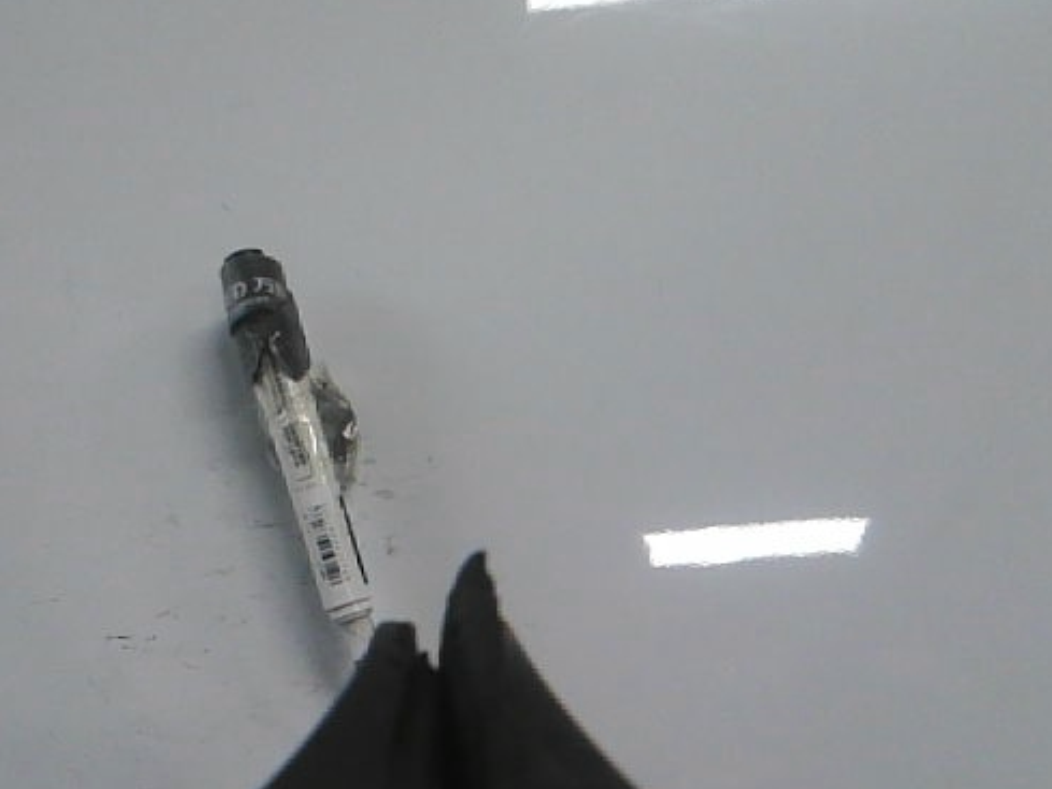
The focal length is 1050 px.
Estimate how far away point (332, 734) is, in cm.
9.6
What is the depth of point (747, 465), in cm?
33.6
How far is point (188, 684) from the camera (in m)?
0.326
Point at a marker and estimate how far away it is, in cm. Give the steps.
Pixel: (261, 308)
Edges: (249, 250), (370, 613)
Span in the image = √((370 - 249)² + (613 - 250)²) = 383 px
Real span ≈ 11.7 cm
Distance = focal length × real span / span in the image = 1050 × 11.7 / 383 = 32.1 cm
